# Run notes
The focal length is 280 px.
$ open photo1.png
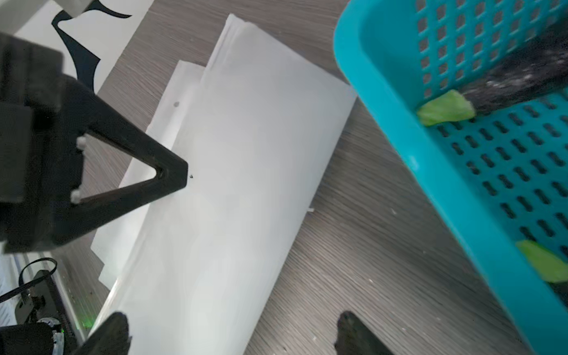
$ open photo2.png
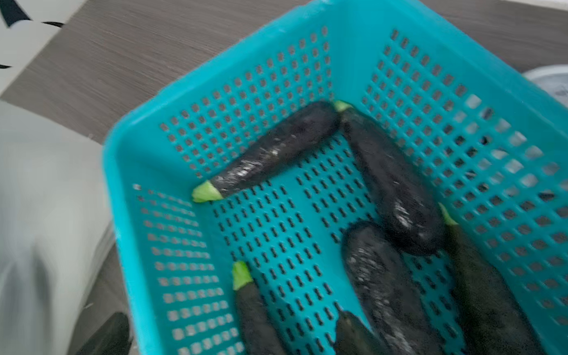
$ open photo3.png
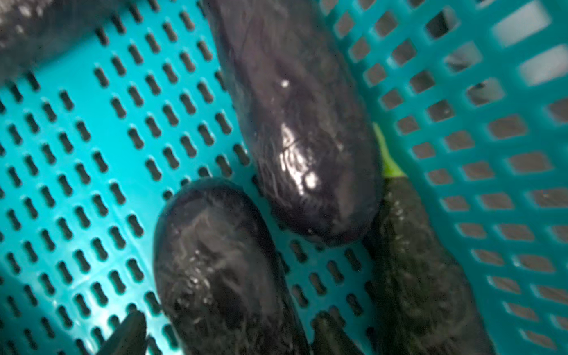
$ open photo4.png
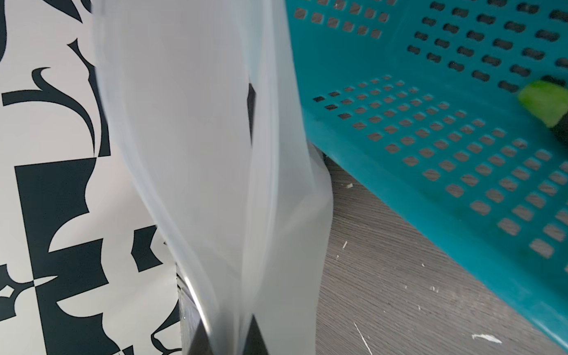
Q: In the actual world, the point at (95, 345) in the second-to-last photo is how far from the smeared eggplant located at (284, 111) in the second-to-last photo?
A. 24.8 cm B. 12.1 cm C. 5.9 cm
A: B.
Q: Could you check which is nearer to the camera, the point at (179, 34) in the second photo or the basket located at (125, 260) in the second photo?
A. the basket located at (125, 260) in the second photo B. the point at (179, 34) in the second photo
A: A.
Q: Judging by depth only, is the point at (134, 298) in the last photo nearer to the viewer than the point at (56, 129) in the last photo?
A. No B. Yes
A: A.
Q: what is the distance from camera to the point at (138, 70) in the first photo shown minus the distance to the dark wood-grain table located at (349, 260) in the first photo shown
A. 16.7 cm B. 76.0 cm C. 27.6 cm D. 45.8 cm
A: A.
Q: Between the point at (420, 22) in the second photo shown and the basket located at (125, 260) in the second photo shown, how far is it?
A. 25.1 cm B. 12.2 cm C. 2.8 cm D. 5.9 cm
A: A.
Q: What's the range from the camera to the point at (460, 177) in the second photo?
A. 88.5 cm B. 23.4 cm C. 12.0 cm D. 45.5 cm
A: B.
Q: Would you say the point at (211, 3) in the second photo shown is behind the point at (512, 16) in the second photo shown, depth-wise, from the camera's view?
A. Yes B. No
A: A.
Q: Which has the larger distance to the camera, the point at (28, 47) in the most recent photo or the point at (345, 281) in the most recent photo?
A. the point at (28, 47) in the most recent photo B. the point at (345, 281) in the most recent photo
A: A.
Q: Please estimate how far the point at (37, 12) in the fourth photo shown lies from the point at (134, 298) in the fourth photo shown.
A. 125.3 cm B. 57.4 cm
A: B.
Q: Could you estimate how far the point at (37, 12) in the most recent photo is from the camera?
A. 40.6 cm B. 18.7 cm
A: A.
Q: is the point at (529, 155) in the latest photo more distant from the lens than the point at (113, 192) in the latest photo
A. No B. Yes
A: A.
